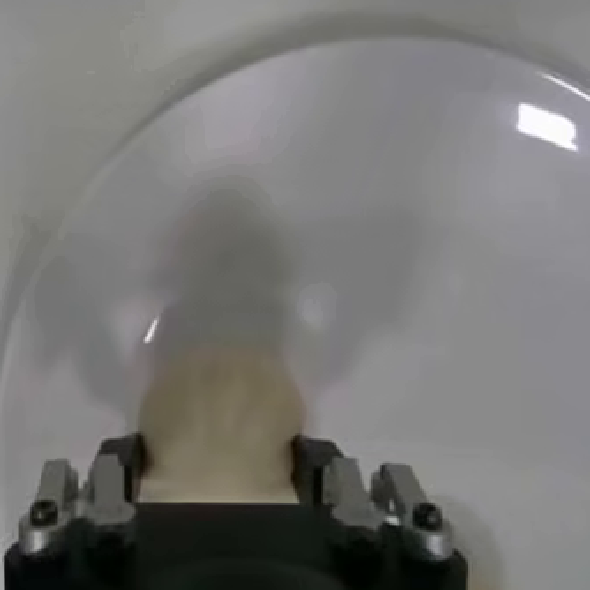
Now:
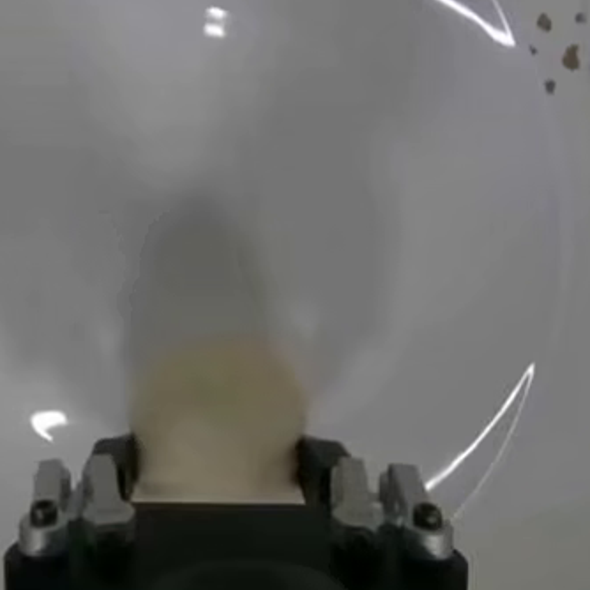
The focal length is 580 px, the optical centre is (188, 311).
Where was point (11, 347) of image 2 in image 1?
hidden
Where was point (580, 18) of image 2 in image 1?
out of view
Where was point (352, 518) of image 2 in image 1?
on the gripper
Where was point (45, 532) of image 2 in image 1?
on the gripper
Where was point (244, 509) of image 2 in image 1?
on the gripper
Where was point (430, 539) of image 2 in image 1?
on the gripper
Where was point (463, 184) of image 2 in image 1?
out of view
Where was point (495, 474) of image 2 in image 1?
out of view
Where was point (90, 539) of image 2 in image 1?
on the gripper
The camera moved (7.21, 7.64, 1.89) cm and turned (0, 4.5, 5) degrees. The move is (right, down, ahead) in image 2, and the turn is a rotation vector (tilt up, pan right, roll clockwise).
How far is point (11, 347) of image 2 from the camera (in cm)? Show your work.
Match in image 1: hidden, so can't triangulate
Depth by eye ~ 23.4 cm
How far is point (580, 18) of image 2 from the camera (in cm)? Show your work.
Match in image 1: out of view, so can't triangulate
Depth by eye ~ 25.9 cm
